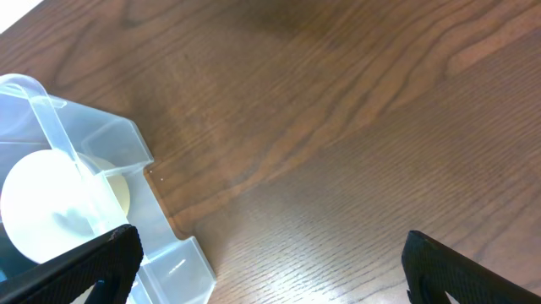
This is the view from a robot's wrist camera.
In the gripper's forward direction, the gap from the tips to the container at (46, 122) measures 12.5 cm.
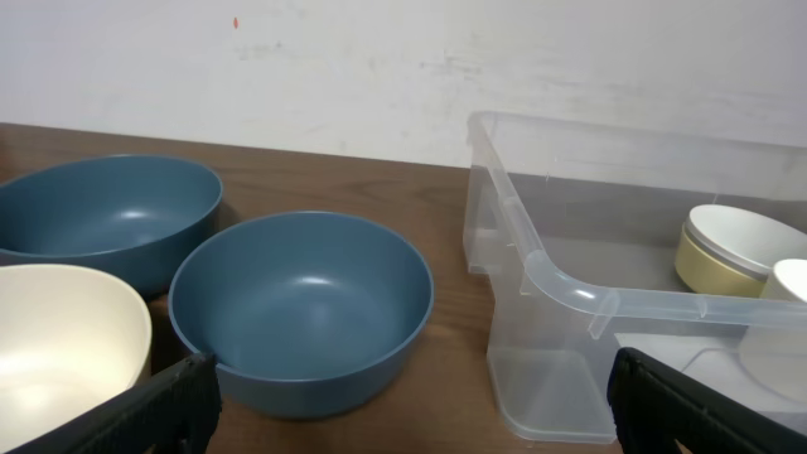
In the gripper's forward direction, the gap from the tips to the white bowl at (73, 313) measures 13.5 cm.
